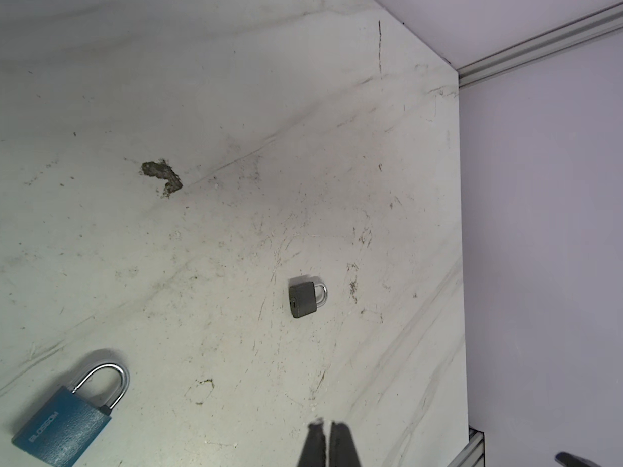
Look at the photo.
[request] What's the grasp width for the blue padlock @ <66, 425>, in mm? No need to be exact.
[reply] 37
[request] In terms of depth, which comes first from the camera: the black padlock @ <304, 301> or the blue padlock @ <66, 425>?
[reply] blue padlock
